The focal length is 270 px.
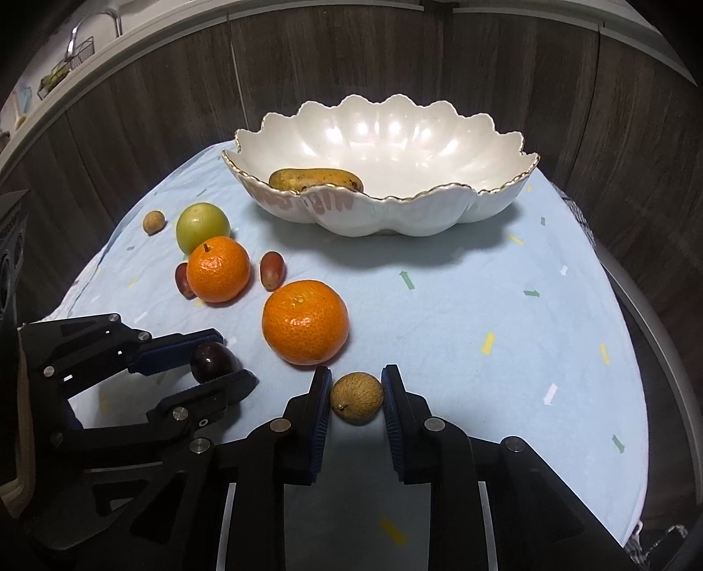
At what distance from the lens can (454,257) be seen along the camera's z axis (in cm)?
18.5

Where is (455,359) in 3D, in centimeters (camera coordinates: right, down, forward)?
(5.4, 3.1, 13.7)

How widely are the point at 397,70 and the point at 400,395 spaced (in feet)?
2.05

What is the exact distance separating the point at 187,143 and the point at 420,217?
53.7cm

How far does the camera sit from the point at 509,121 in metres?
0.34

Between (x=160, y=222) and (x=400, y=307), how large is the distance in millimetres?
265

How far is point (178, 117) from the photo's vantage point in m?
0.35

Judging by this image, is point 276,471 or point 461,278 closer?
point 276,471

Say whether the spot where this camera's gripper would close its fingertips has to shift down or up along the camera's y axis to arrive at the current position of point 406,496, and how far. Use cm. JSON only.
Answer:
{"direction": "down", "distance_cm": 5.0}

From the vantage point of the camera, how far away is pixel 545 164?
0.31 meters

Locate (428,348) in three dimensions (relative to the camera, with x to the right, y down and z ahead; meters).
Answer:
(0.040, 0.025, 0.143)

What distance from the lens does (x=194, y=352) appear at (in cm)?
12.2

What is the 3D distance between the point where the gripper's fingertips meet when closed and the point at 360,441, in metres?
0.03

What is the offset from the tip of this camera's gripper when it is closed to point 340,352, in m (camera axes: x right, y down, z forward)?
(-0.009, -0.009, 0.016)

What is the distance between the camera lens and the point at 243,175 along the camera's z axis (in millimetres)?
142

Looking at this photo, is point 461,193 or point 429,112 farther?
point 429,112

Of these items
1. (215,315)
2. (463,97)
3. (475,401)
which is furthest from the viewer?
(463,97)

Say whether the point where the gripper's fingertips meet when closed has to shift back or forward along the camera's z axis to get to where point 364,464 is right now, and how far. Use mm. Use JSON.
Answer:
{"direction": "back", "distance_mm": 22}

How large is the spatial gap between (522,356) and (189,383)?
0.639 feet

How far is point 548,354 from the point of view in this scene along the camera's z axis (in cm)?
13.1

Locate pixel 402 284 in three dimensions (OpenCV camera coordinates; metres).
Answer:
(0.030, -0.011, 0.172)

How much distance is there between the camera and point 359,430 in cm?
11.8

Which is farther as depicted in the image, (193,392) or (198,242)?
(198,242)

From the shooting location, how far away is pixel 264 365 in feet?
0.47

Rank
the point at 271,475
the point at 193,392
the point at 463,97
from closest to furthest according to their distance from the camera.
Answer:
the point at 271,475 → the point at 193,392 → the point at 463,97

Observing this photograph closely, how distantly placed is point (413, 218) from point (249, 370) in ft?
0.41

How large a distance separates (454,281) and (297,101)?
497mm
